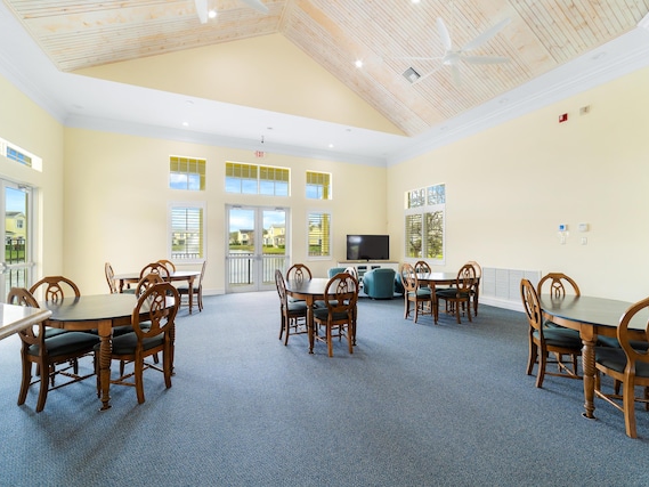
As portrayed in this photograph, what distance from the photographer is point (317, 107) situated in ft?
22.8

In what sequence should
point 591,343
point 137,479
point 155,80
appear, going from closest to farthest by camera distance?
point 137,479
point 591,343
point 155,80

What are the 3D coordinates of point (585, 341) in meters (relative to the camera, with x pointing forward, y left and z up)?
(2.37, -2.06, -0.77)

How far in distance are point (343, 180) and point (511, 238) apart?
16.2 feet

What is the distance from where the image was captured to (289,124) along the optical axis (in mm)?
7190

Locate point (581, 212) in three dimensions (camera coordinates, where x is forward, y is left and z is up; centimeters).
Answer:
(500, -427, 51)

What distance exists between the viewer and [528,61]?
4.88 meters

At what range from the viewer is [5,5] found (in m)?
3.73

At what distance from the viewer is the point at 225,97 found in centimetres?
614

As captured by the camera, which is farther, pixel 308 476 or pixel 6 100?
pixel 6 100

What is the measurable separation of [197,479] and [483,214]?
6.76m

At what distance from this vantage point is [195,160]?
787 cm

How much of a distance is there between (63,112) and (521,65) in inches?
350

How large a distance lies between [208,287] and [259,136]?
4.12 m

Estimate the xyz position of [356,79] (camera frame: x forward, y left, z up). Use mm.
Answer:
(6932, -735, 3727)

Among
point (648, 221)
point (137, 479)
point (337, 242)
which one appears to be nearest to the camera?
point (137, 479)

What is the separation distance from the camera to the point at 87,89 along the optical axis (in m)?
5.69

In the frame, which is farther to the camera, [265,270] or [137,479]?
[265,270]

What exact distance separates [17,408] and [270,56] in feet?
22.5

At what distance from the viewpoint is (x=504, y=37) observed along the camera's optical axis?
15.4 ft

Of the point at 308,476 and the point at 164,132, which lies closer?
the point at 308,476

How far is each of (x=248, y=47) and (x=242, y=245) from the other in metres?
4.63

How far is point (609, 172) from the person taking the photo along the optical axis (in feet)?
15.2
